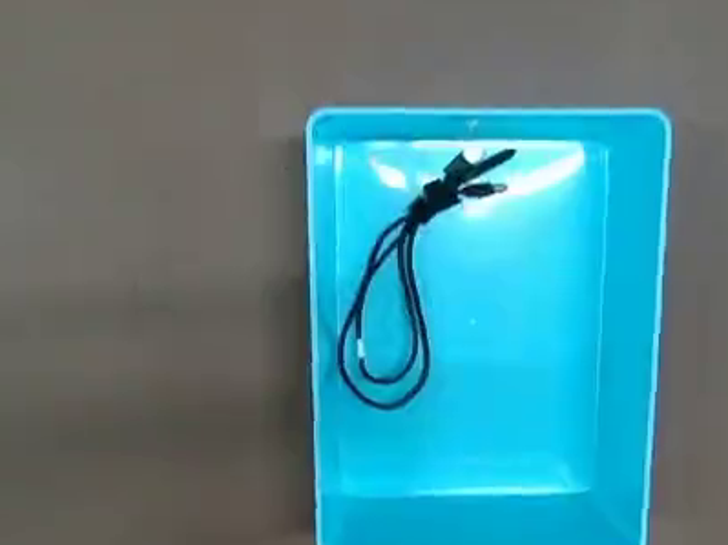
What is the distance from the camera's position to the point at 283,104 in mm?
568

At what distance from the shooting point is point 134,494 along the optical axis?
59.9 cm

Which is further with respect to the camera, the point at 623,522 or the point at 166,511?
the point at 166,511

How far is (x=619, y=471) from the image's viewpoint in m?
0.54

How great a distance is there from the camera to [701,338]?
569mm

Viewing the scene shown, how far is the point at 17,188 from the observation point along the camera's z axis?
58.1 cm

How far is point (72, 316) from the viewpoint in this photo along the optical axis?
588 mm

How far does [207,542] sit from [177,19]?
1.402ft

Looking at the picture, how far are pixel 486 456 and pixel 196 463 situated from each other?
246mm

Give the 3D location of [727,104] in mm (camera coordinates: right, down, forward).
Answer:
(287, -133, 553)

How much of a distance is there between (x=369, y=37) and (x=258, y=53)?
0.09m

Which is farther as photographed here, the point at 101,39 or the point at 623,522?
the point at 101,39

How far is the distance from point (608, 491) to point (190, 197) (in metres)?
0.41

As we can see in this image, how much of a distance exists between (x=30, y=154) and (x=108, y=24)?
11.8cm

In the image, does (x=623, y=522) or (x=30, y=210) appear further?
(x=30, y=210)

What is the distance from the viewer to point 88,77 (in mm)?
572

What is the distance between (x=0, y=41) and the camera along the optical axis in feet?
1.88

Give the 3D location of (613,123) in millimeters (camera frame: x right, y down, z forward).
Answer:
(181, -108, 511)

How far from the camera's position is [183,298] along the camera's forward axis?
1.914 ft

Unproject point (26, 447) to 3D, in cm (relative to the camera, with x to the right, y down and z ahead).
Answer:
(-28.4, 14.8, 59.9)

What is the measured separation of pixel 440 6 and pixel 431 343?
10.34 inches
